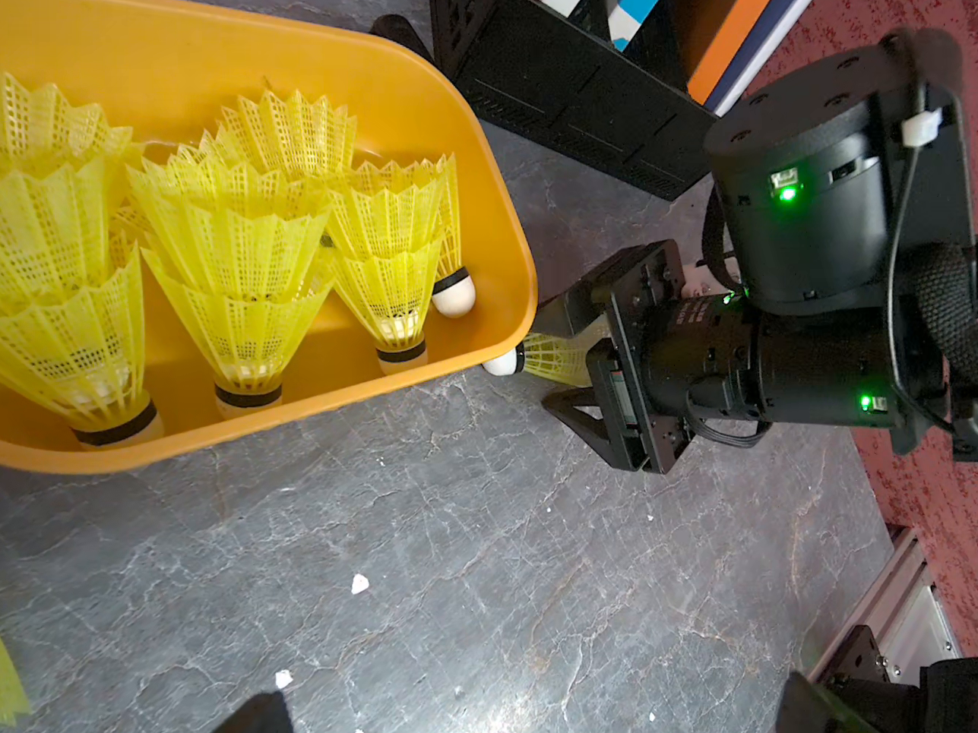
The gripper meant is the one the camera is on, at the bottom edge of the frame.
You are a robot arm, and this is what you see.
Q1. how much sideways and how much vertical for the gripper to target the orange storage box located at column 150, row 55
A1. Left: 15.8 cm; up: 12.0 cm

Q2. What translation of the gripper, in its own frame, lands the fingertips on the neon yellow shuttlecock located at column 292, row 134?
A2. Left: 11.1 cm; up: 9.3 cm; forward: 20.1 cm

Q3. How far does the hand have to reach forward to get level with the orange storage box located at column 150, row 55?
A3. 18.9 cm

